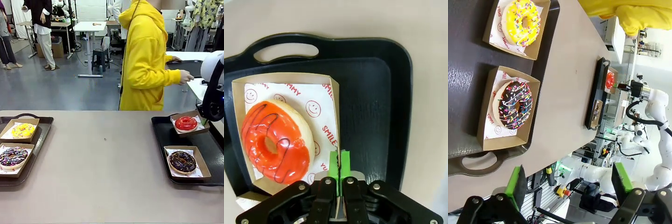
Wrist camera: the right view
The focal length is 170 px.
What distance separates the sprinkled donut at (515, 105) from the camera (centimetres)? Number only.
31.0

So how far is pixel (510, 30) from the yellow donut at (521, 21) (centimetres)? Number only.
4.1

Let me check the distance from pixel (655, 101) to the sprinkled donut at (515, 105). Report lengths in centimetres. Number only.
80.9

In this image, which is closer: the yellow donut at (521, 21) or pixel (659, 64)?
yellow donut at (521, 21)

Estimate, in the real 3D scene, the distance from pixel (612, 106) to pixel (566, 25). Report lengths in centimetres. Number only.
254.4

